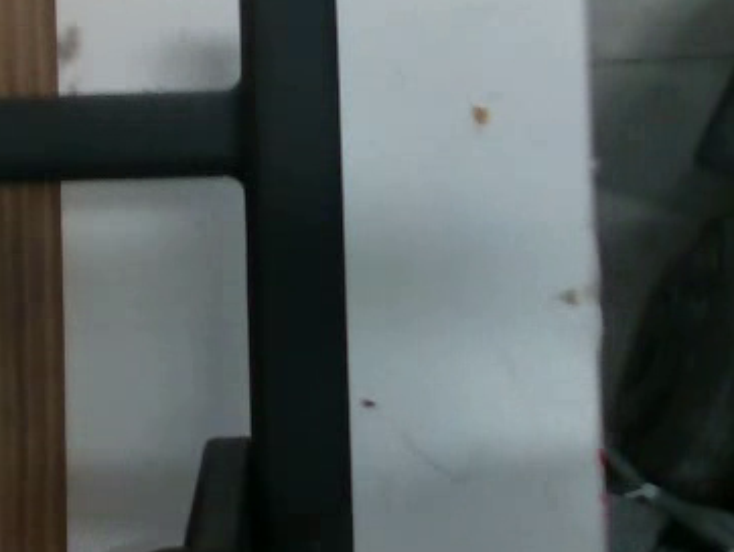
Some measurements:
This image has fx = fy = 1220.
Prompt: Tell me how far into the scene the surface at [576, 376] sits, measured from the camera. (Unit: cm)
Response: 23.9 cm

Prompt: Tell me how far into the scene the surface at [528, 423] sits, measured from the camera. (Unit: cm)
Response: 23.8 cm

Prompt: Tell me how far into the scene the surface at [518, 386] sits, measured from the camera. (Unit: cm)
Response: 23.9 cm

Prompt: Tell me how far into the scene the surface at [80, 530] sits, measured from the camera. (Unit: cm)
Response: 23.7 cm

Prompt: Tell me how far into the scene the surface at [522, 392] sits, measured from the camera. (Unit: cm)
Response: 23.9 cm

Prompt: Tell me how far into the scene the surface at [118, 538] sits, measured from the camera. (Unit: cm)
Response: 23.6 cm

